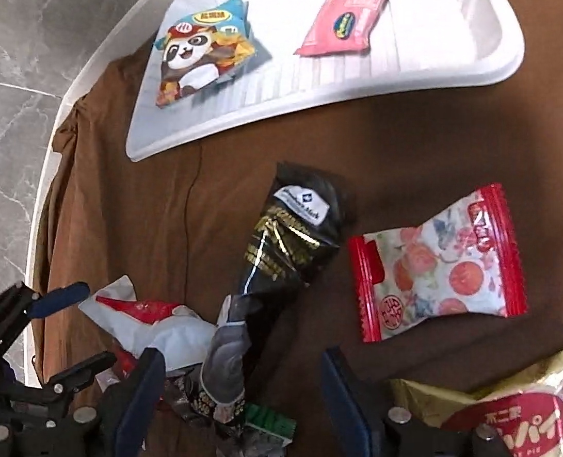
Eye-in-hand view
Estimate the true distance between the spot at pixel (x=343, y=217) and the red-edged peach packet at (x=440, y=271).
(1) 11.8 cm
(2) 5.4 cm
2
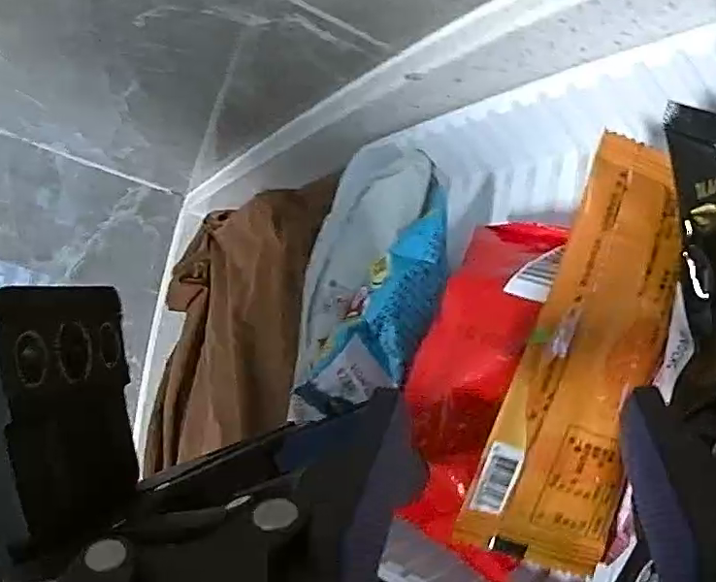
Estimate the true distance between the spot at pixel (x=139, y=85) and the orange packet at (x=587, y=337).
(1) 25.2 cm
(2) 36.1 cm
2
